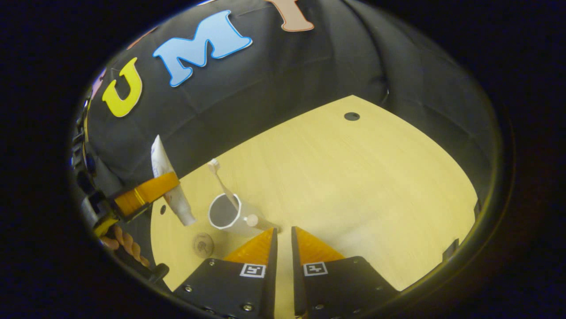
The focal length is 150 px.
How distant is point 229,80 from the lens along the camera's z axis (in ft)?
1.36

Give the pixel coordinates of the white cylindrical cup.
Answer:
[224,211]

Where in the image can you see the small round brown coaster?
(203, 244)

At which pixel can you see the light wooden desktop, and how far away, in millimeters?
(353, 177), 292 millimeters

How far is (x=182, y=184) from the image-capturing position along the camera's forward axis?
481 mm

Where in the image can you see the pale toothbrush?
(219,179)

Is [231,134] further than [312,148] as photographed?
Yes

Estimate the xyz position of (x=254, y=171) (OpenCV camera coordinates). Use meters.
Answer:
(-0.084, 0.027, 0.407)

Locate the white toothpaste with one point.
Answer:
(160, 158)

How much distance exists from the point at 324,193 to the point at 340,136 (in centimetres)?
20.7

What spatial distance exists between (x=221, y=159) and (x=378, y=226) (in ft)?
1.76

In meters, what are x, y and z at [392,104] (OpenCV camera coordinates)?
(0.525, -0.320, 0.472)

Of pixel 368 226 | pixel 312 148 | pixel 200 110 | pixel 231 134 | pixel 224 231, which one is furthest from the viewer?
pixel 231 134

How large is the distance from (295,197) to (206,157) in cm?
50.9

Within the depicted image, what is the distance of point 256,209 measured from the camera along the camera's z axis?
0.29m

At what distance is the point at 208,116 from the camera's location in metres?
0.49

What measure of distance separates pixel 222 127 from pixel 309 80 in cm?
43.5

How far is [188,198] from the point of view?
41.8 centimetres

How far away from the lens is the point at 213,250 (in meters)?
0.26

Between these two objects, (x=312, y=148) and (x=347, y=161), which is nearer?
(x=347, y=161)

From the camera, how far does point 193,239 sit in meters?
0.29

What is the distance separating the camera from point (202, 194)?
16.00 inches
